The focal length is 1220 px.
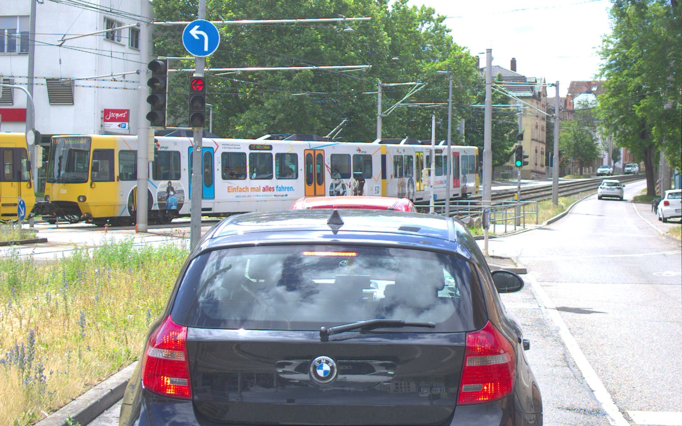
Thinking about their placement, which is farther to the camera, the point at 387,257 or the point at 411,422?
the point at 387,257

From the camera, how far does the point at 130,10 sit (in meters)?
71.1

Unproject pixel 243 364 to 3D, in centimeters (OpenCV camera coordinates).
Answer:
(-35, 56, 442)

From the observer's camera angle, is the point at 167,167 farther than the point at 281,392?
Yes

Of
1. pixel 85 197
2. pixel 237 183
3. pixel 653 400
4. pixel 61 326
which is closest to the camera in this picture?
pixel 653 400

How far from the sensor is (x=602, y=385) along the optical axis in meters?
9.83

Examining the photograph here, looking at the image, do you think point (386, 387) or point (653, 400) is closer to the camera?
point (386, 387)

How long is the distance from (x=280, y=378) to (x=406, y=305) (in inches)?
29.2

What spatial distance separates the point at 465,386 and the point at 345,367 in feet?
1.44

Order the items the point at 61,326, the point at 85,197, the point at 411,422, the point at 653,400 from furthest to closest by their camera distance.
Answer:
the point at 85,197 → the point at 61,326 → the point at 653,400 → the point at 411,422

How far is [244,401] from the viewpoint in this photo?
437 cm

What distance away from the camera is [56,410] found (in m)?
7.64

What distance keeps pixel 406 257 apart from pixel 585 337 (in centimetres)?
882

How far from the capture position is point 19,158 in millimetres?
42249

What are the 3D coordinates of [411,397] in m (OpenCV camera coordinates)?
(0.26, 0.67, 4.37)

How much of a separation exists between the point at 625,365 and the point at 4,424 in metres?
6.07

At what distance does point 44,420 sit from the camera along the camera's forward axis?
288 inches

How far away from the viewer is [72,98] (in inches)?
2713

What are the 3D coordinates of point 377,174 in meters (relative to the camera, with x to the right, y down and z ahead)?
(1.84, -1.62, 58.05)

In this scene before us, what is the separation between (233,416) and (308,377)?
340mm

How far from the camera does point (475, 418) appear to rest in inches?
174

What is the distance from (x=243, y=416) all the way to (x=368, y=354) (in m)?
0.50

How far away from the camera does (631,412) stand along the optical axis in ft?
28.3
